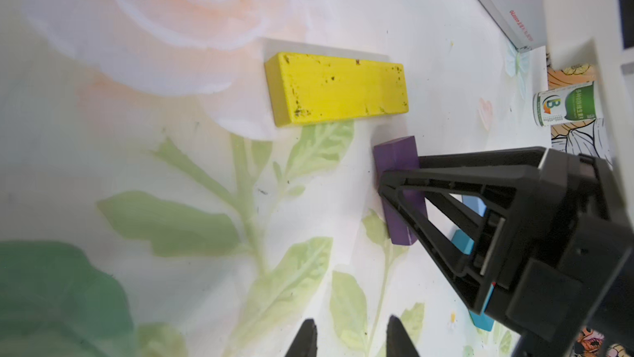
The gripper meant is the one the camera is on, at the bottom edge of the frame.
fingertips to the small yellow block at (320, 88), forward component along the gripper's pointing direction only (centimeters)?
~7.4 cm
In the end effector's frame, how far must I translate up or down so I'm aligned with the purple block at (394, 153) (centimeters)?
2.6 cm up
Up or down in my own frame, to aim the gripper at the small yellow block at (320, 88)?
up
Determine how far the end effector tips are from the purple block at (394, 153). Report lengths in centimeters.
~10.0 cm
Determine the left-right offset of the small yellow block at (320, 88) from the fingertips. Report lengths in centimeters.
1.6 cm to the left
